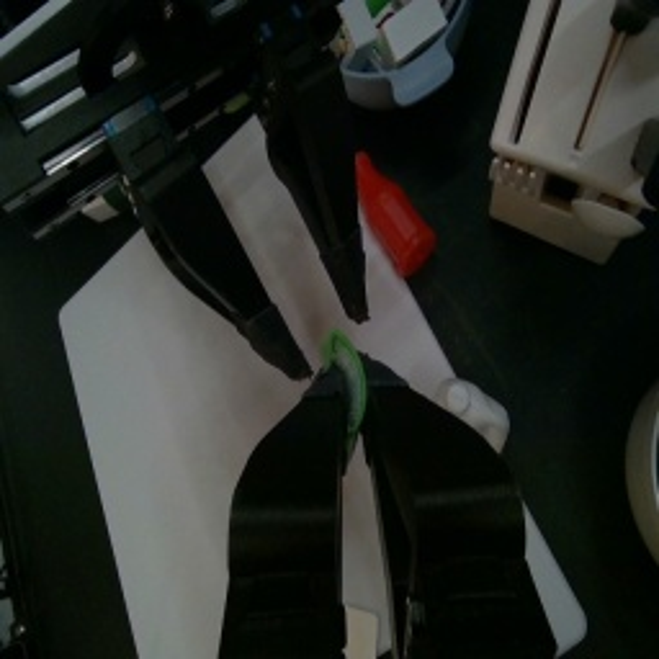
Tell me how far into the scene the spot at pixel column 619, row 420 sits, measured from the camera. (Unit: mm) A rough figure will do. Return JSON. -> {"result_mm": 257}
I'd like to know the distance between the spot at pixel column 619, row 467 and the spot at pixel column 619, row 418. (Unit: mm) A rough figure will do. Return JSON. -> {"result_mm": 23}
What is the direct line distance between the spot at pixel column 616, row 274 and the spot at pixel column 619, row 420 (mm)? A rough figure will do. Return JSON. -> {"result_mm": 75}
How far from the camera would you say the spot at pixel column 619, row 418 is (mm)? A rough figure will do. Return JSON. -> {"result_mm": 257}
